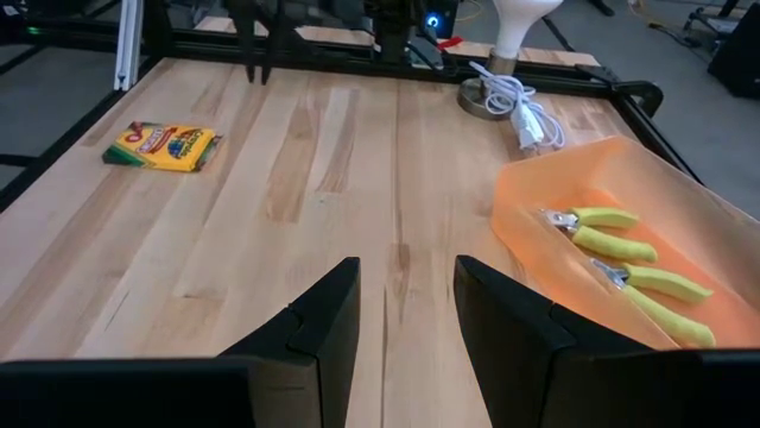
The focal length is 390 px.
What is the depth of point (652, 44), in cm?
314.4
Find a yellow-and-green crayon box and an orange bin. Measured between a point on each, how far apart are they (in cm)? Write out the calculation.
Yellow-and-green crayon box: at (175, 148), depth ≈ 43.2 cm
Orange bin: at (608, 172), depth ≈ 43.6 cm
Gap across the image ≈ 48.9 cm
Depth gap = 43.6 - 43.2 = 0.4 cm
Straight-line distance = sqrt(gap across the image^2 + depth gap^2) = sqrt(48.9^2 + 0.4^2) = 48.9 cm
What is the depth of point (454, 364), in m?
0.293
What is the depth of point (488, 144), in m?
0.509
